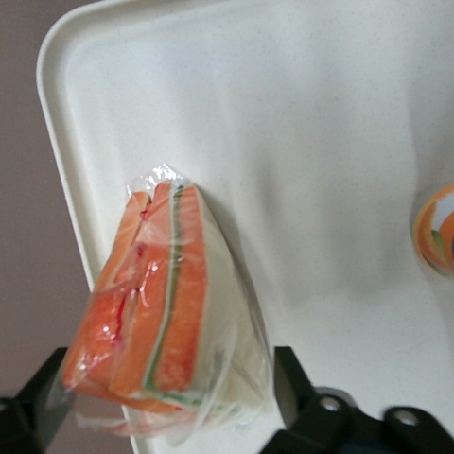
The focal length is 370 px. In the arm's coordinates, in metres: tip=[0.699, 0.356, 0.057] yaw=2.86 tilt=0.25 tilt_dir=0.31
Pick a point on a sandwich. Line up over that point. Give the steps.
Sandwich: pixel (168, 292)
Going straight down, the gripper lands at: (178, 352)
Error right in the picture ≈ 0.003 m
Error up in the picture ≈ 0.036 m
Picture right, in the arm's axes = (cos(yaw), sin(yaw)) = (cos(2.86), sin(2.86)) = (-0.961, 0.278)
Picture up, in the arm's axes = (-sin(yaw), cos(yaw)) = (-0.278, -0.961)
Move = error right × picture right + error up × picture up = 0.003 × (-0.961, 0.278) + 0.036 × (-0.278, -0.961) = (-0.013, -0.034) m
Goal = tip + move = (0.699, 0.356) + (-0.013, -0.034) = (0.686, 0.322) m
Length of the move = √((-0.013)² + (-0.034)²) = 0.036 m
Lined up before moving (within 0.02 m)? 0.036 ≥ 0.02, so no
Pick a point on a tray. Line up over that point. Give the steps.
Tray: pixel (321, 113)
Going straight down, the gripper lands at: (178, 352)
Error right in the picture ≈ 0.058 m
Error up in the picture ≈ 0.097 m
Picture right, in the arm's axes = (cos(yaw), sin(yaw)) = (cos(2.86), sin(2.86)) = (-0.961, 0.278)
Picture up, in the arm's axes = (-sin(yaw), cos(yaw)) = (-0.278, -0.961)
Move = error right × picture right + error up × picture up = 0.058 × (-0.961, 0.278) + 0.097 × (-0.278, -0.961) = (-0.083, -0.077) m
Goal = tip + move = (0.699, 0.356) + (-0.083, -0.077) = (0.616, 0.279) m
Length of the move = √((-0.083)² + (-0.077)²) = 0.113 m
Lined up before moving (within 0.02 m)? 0.113 ≥ 0.02, so no
